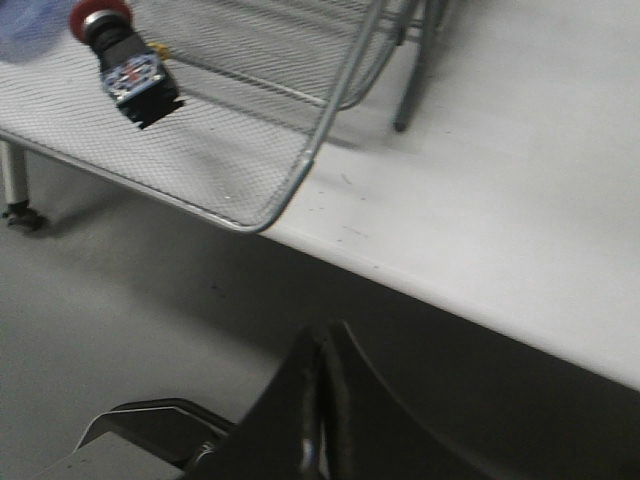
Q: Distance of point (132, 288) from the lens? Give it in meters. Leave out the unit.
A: 1.162
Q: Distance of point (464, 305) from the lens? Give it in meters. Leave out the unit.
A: 0.328
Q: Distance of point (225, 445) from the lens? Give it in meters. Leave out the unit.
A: 0.068
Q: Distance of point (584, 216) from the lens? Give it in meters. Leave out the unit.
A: 0.341
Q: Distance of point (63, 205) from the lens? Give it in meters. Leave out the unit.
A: 1.262
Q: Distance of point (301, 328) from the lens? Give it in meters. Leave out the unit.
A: 1.036
